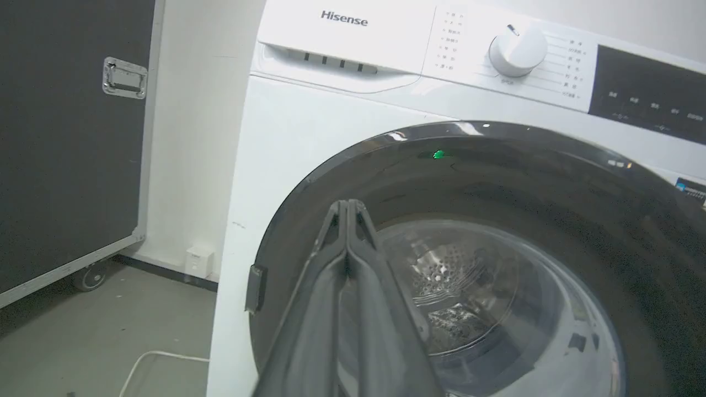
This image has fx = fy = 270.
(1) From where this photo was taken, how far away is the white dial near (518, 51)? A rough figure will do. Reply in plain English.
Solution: Looking through the camera, the white dial near (518, 51) is about 0.29 metres away.
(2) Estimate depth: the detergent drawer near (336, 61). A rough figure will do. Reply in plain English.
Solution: From where the picture was taken, the detergent drawer near (336, 61) is about 0.32 metres away.
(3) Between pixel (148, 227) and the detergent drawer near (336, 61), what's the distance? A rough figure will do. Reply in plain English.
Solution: The Euclidean distance from pixel (148, 227) to the detergent drawer near (336, 61) measures 1.09 metres.
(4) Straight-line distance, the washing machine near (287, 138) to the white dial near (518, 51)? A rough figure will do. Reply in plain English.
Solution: The segment joining the washing machine near (287, 138) and the white dial near (518, 51) has a length of 0.28 metres.
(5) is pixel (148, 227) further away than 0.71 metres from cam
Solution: yes
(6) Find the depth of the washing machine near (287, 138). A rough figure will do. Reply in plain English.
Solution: The camera sees the washing machine near (287, 138) at a depth of 0.34 metres.
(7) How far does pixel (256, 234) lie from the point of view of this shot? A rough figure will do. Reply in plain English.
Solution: The range from the camera to pixel (256, 234) is 0.36 metres.
